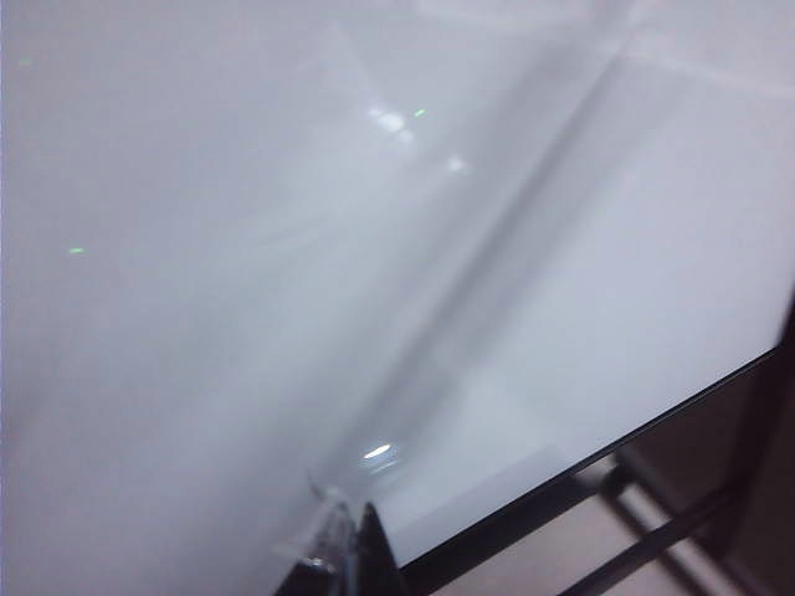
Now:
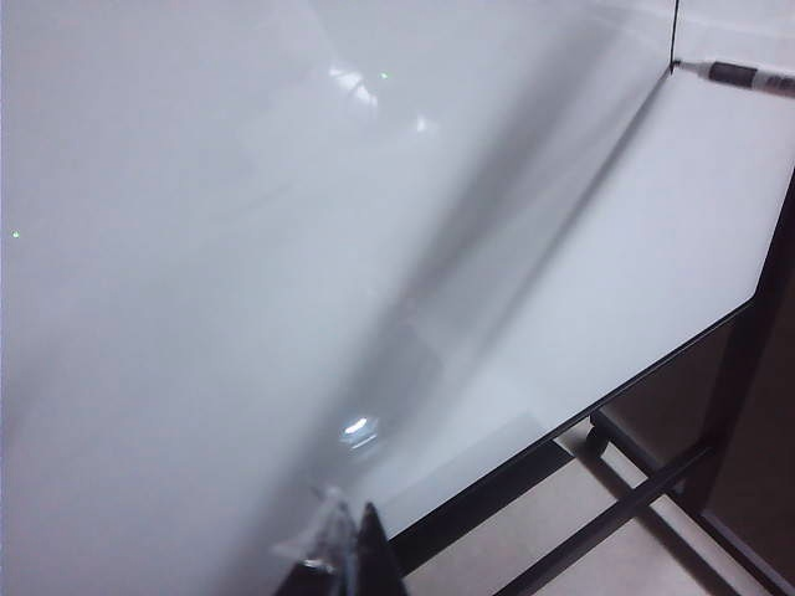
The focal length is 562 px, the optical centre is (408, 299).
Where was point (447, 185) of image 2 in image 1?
[477, 221]
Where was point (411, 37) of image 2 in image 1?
[450, 86]
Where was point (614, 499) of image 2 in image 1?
[633, 540]
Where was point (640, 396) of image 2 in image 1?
[663, 436]
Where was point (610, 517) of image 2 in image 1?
[630, 556]
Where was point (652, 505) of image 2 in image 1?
[673, 549]
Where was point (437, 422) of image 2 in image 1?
[459, 450]
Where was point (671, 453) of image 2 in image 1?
[694, 496]
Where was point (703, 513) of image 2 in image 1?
[725, 560]
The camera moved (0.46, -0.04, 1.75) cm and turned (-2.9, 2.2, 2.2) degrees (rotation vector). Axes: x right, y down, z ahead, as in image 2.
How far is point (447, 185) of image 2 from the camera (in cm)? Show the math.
Match in image 1: (477, 221)
Lens distortion: small
Without the rotation = (477, 221) rotated by (2.9, -2.2, -2.2) degrees = (452, 190)
Shift in x = 452 - 447 = 5 px, too small to triangulate
Depth by eye ~ 34.2 cm
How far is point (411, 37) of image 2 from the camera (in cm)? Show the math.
Match in image 1: (450, 86)
Lens distortion: small
Without the rotation = (450, 86) rotated by (2.9, -2.2, -2.2) degrees = (420, 52)
Shift in y = 52 - 37 = 15 px
Pixels from centre = 52 - 299 = -247 px
Depth = (focal length * move down - pixels from centre * move ahead) / shift = (562 * (-0.04) - (-247) * 1.75) / 15 = (-22.48 - (-432.25)) / 15 = 409.77 / 15 = 27.3 cm
